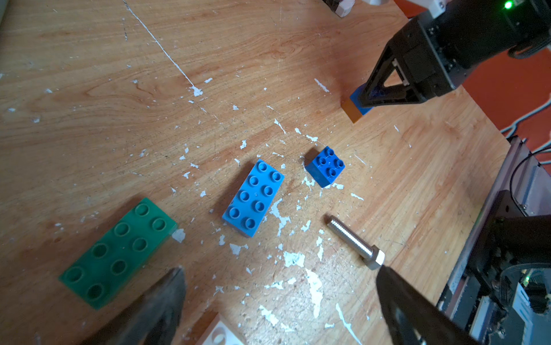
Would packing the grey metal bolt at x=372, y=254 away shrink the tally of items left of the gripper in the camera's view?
no
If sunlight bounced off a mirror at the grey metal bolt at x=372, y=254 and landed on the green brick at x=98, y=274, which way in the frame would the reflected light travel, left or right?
left
